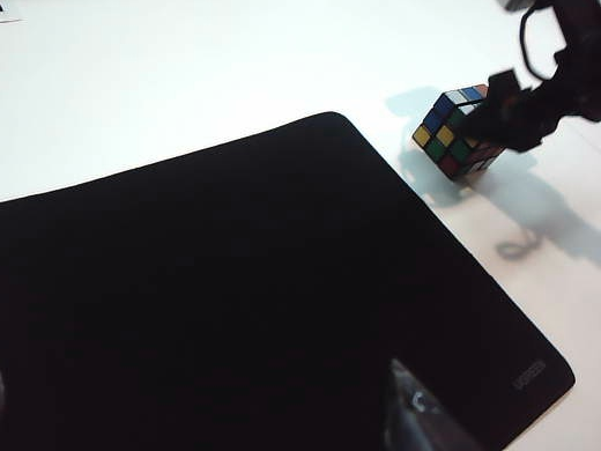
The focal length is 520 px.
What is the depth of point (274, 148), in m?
0.45
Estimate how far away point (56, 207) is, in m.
0.36
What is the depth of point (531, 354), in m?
0.38
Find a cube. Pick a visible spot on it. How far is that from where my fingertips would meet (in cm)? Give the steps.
Where the fingertips would meet: pixel (189, 385), depth ≈ 9.5 cm
Cube: pixel (458, 155), depth ≈ 47.0 cm
Forward = object depth - fingertip depth = 47.0 - 9.5 = 37.5 cm
Right of the fingertips ≈ 20.3 cm
Down from the fingertips ≈ -5.5 cm
Distance = √(forward² + right² + down²) = √(37.5² + 20.3² + (-5.5)²) = 43.0 cm
